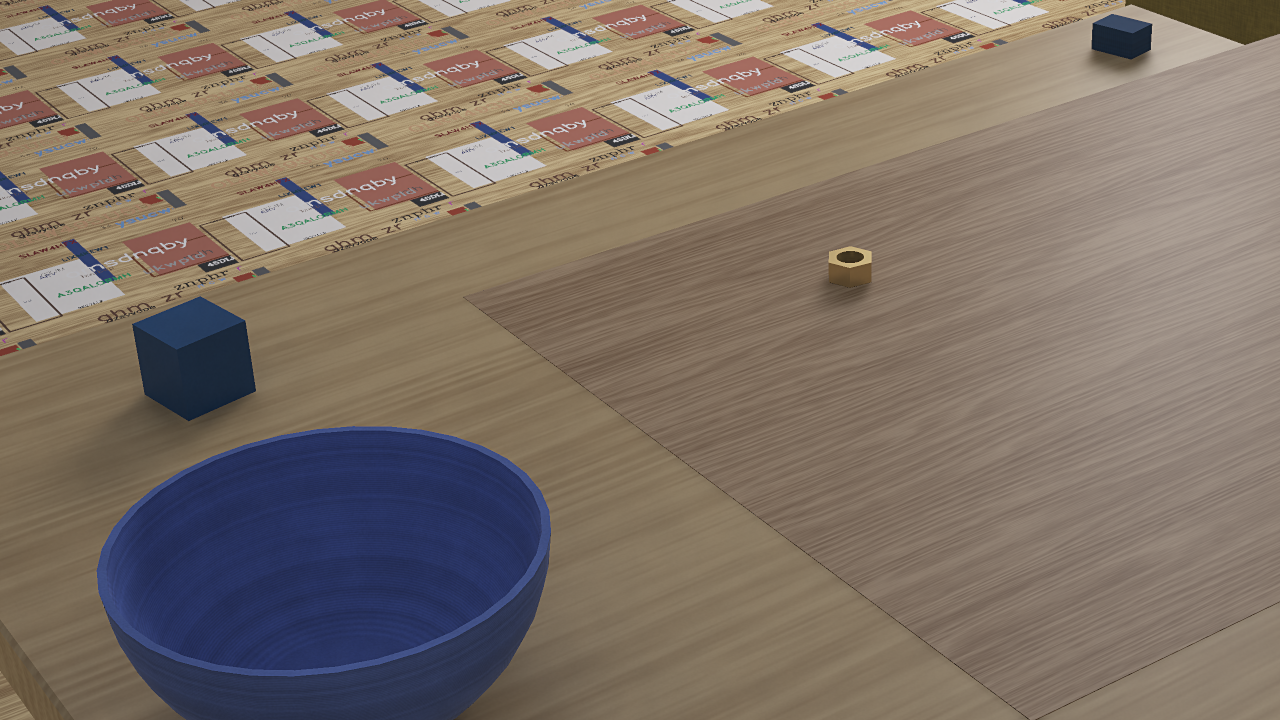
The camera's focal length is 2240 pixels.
dist the nut at (850, 267) to the cube at (194, 358)?
A: 29.1 cm B: 58.4 cm C: 117.2 cm
-> A
Estimate the distance between the camera and the nut at (850, 267).
A: 57.5 cm B: 100.1 cm
-> B
Compared with the cube at (194, 358), is the bowl at (329, 577) closer to the camera?
A: Yes B: No
-> A
Hey, which is nearer the camera, the spot at (187, 52) or the spot at (1151, 176)?
A: the spot at (187, 52) B: the spot at (1151, 176)
-> B
